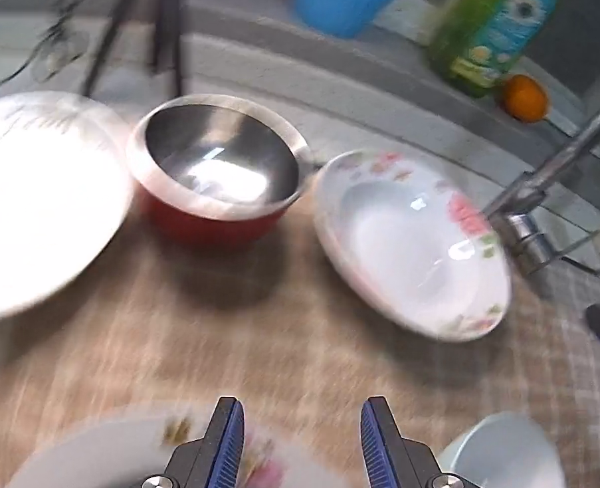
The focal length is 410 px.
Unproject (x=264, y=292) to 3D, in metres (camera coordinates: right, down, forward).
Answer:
(-0.023, 0.031, 0.264)

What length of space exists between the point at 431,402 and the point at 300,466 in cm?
12.2

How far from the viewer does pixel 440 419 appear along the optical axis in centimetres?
25.6

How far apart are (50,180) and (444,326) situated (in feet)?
0.989

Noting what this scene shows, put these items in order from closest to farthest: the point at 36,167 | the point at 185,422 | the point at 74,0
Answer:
the point at 185,422, the point at 36,167, the point at 74,0

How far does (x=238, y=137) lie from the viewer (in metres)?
0.287

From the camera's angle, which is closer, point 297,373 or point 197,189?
point 297,373

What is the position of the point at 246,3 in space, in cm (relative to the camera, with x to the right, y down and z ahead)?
(-5.9, -27.3, 40.1)

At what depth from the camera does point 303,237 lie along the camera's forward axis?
0.302 meters

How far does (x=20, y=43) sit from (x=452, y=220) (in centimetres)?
51.6

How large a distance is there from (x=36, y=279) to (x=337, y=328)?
0.624ft

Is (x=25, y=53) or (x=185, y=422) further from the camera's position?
(x=25, y=53)

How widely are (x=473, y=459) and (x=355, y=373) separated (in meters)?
0.097

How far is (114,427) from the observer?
0.163 m

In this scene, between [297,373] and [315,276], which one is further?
[315,276]

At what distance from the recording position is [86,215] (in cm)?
24.2

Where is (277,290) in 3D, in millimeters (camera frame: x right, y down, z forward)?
(-15, 31, 268)

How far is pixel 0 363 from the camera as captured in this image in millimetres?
176

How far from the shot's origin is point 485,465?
0.706ft

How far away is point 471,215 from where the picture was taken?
1.169ft

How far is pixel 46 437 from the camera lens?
166 millimetres

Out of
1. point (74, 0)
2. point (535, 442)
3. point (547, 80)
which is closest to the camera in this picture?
point (535, 442)

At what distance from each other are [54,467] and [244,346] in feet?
0.427
